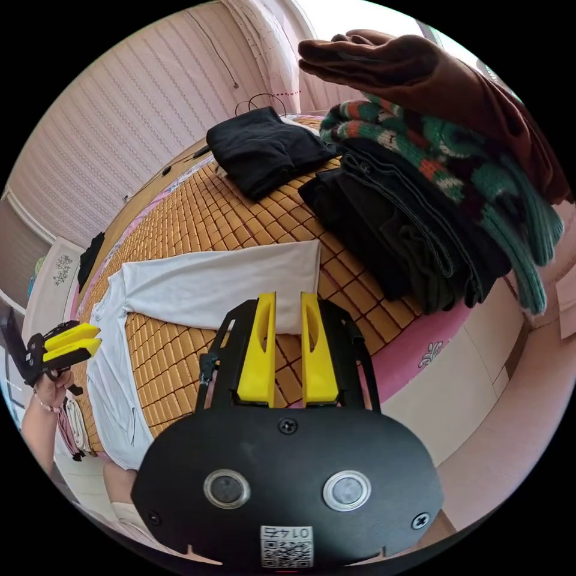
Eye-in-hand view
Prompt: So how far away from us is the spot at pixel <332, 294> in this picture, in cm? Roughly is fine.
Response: About 20cm

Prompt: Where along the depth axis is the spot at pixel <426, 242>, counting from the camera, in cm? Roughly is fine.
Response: About 12cm

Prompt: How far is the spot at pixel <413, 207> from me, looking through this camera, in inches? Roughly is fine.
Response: About 5in

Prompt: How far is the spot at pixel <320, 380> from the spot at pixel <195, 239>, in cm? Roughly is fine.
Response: About 37cm

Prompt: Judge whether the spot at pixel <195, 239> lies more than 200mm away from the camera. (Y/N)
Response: Y

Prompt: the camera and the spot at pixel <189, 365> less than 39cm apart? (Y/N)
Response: Y

